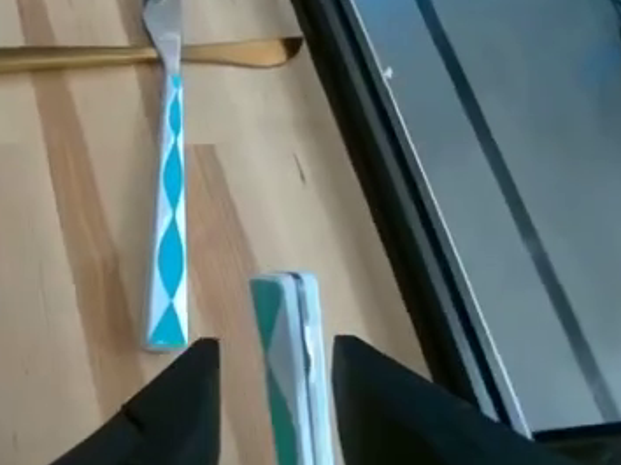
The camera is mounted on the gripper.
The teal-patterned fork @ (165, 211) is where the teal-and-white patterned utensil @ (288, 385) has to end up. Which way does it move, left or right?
Left.

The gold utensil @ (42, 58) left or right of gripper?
Left.

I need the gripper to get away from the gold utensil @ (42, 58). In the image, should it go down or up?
Down.

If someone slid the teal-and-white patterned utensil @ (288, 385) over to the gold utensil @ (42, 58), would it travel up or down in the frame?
Up.

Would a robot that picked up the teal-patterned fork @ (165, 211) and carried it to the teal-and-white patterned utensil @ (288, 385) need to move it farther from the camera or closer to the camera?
Closer.

